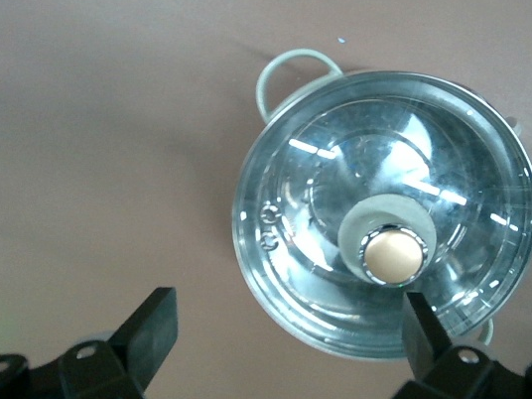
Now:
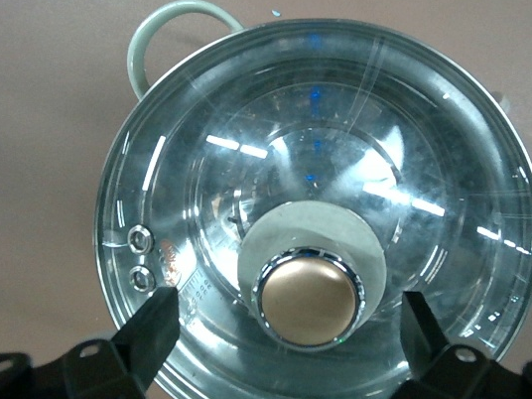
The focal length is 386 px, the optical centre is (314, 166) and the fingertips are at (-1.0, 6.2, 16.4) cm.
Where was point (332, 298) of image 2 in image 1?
[408, 255]
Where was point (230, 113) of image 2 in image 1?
[313, 124]
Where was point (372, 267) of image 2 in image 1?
[428, 238]
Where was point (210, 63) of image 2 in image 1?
[316, 97]
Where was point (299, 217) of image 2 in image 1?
[383, 204]
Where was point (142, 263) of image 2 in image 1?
[269, 230]
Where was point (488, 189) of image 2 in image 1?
[502, 188]
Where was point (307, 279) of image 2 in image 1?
[393, 244]
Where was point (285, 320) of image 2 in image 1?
[380, 268]
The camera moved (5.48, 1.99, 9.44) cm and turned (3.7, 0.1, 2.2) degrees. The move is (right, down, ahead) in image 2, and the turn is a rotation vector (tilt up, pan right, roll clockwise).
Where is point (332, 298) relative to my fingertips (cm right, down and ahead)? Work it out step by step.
In image 1: (408, 255)
Lens distortion: small
Without the rotation = (408, 255) rotated by (-3.7, -0.1, -2.2) degrees = (413, 278)
Disparity in x = 413 - 332 = 81 px
Pixels from centre = 413 - 314 = 99 px
Depth = (focal length * move right - pixels from centre * move ahead) / disparity = (386 * 5.48 - 99 * 9.44) / 81 = (2115.28 - 934.56) / 81 = 1180.72 / 81 = 14.6 cm
Right of the camera = (x - centre x) * depth / focal length = (332 - 314) * 14.6 / 386 = 0.7 cm
Down from the camera = (y - centre y) * depth / focal length = (298 - 166) * 14.6 / 386 = 5.0 cm
From the fingertips = (right, down, depth) - fingertips = (0.7, 5.0, 14.6) - (-1.0, 6.2, 16.4) = (1.7, -1.2, -1.8) cm
If I closed now, would that point be between the fingertips? maybe
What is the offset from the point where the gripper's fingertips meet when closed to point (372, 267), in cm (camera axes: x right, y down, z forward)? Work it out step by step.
In image 1: (428, 238)
Lens distortion: small
Without the rotation = (428, 238) rotated by (-3.7, -0.1, -2.2) degrees = (432, 260)
Disparity in x = 432 - 372 = 60 px
Pixels from centre = 432 - 314 = 118 px
Depth = (focal length * move right - pixels from centre * move ahead) / disparity = (386 * 5.48 - 118 * 9.44) / 60 = (2115.28 - 1113.92) / 60 = 1001.36 / 60 = 16.7 cm
Right of the camera = (x - centre x) * depth / focal length = (372 - 314) * 16.7 / 386 = 2.5 cm
Down from the camera = (y - centre y) * depth / focal length = (267 - 166) * 16.7 / 386 = 4.4 cm
From the fingertips = (right, down, depth) - fingertips = (2.5, 4.4, 16.7) - (-1.0, 6.2, 16.4) = (3.5, -1.8, 0.3) cm
If I closed now, would that point be between the fingertips? maybe
